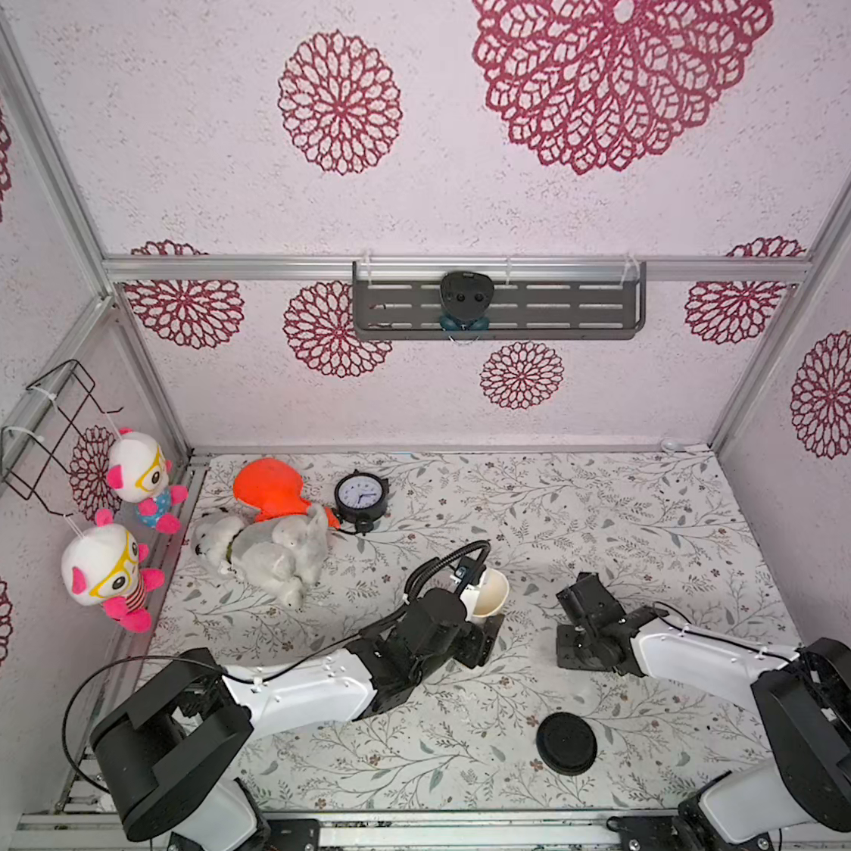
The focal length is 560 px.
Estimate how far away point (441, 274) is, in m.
0.938
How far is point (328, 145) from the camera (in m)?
0.820
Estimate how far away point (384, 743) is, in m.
0.849
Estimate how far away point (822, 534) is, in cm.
97.4
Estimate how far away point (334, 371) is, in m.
1.133
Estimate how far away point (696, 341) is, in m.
1.085
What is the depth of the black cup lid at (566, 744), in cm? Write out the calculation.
Actual size ~ 9.5 cm
Edges: (534, 744), (597, 744)
Size in the image = 597 - 534 = 63 px
Depth = focal length * actual size / size in the image = 560 * 9.5 / 63 = 84.4 cm
